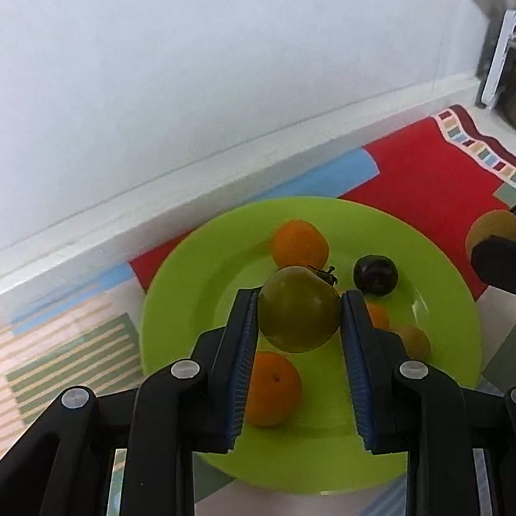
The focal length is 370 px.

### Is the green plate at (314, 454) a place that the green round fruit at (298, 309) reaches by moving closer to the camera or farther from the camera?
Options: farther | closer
farther

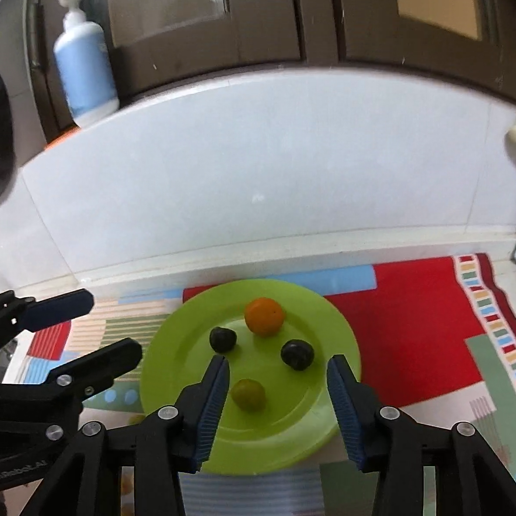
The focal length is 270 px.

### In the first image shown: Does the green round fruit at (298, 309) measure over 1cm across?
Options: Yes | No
Yes

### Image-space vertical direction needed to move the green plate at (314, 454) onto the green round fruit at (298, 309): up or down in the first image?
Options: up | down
up

